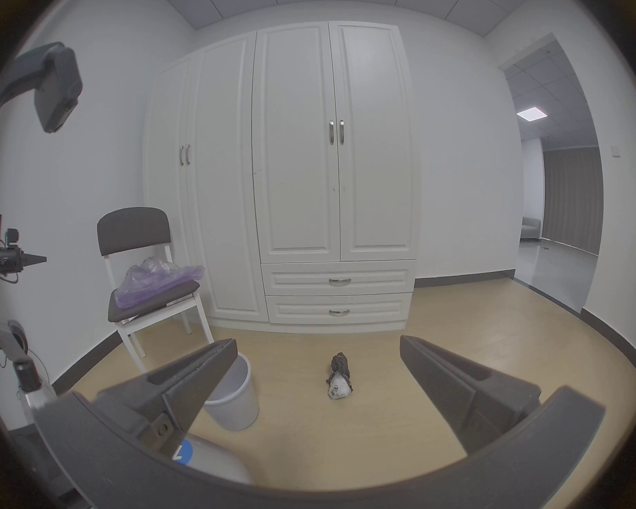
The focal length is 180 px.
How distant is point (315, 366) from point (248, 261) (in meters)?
0.618

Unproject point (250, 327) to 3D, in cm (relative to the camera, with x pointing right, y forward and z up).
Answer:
(-41.5, 101.2, -45.1)

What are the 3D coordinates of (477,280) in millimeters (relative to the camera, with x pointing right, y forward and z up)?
(1617, 1444, -268)

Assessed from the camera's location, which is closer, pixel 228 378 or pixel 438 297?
pixel 228 378

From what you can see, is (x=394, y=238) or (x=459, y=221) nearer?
(x=394, y=238)

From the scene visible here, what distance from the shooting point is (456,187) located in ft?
4.062

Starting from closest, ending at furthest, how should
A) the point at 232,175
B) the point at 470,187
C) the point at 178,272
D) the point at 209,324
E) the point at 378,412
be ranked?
the point at 378,412 → the point at 178,272 → the point at 232,175 → the point at 209,324 → the point at 470,187

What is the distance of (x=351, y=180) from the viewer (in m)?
0.759

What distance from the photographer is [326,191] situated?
0.777m

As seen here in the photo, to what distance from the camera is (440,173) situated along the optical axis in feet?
4.009

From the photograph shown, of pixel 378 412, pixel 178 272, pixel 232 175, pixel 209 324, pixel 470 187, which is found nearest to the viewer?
pixel 378 412

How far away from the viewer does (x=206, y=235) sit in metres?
0.854

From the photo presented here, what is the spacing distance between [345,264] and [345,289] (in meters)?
0.136

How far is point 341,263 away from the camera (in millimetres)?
864

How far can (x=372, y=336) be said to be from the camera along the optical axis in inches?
37.33

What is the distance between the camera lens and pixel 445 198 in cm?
127.5

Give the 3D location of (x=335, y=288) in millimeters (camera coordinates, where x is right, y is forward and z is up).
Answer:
(88, 900, -172)

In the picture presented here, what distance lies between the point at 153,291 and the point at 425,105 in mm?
2122

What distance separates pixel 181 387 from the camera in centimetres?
4.3

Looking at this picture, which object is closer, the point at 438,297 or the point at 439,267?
the point at 438,297

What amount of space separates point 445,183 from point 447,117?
1.930 ft

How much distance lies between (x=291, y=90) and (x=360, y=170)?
0.508 m

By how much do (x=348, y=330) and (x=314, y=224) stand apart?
2.056 feet
